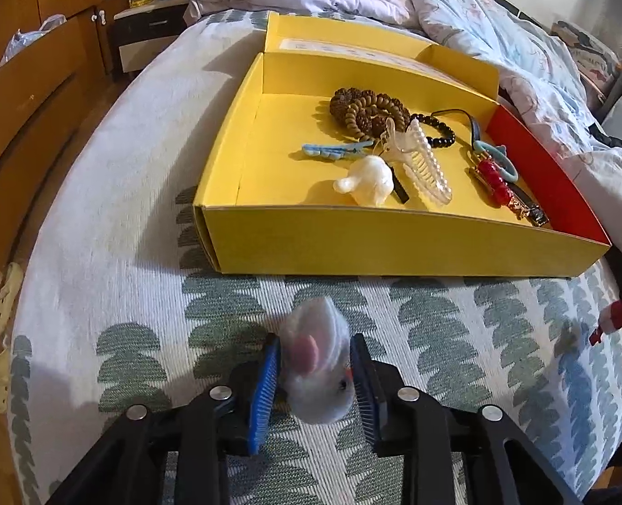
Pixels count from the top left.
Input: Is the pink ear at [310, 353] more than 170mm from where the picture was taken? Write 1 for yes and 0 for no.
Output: 0
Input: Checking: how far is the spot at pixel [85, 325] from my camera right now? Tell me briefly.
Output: Roughly 129mm.
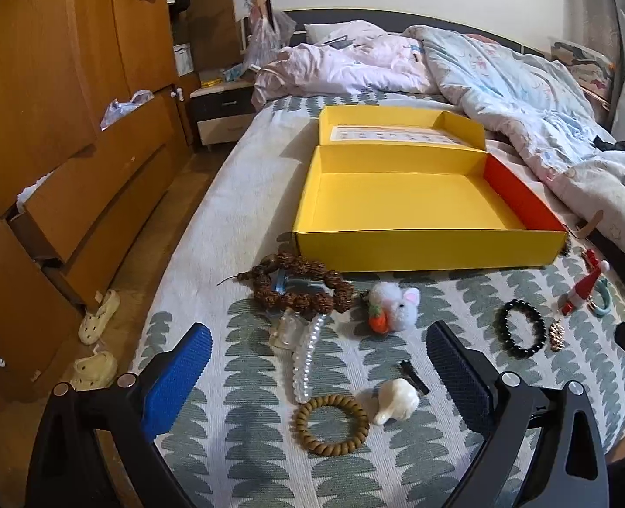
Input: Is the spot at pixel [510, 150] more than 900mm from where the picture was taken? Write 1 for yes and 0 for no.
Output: 0
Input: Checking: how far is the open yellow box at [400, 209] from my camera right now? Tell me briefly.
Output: Roughly 365mm.
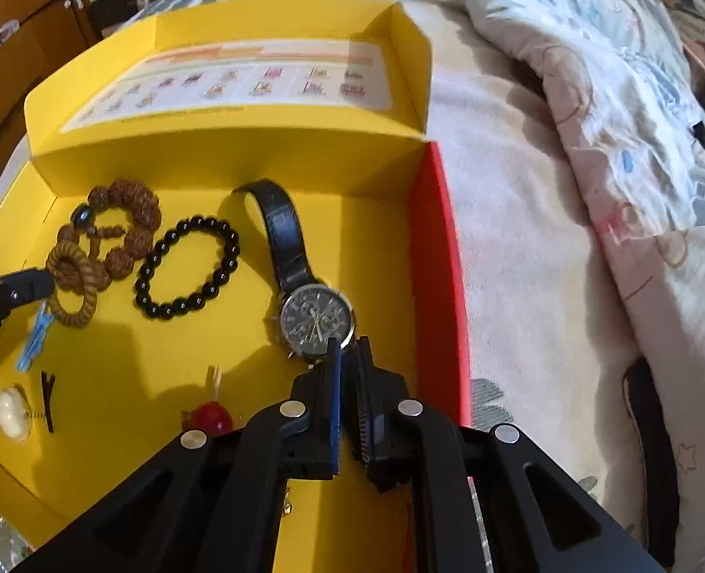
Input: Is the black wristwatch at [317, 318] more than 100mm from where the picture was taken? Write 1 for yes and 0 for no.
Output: 1
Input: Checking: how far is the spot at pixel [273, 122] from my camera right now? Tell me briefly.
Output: Roughly 158mm.
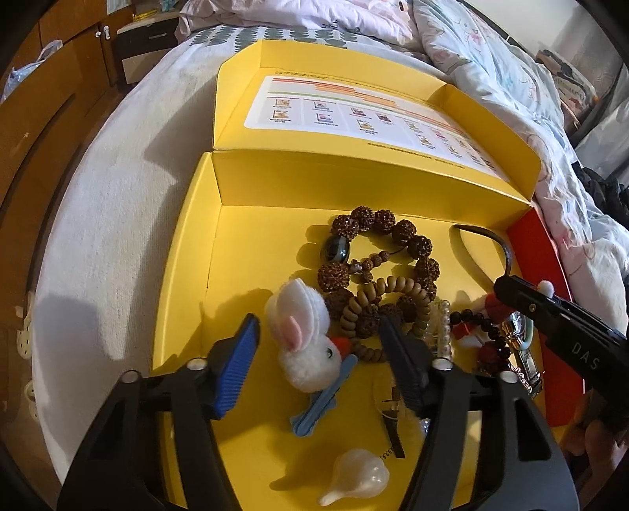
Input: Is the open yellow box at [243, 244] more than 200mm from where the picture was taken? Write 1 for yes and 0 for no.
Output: 0
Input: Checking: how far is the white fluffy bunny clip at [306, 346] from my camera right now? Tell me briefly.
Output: Roughly 98mm.
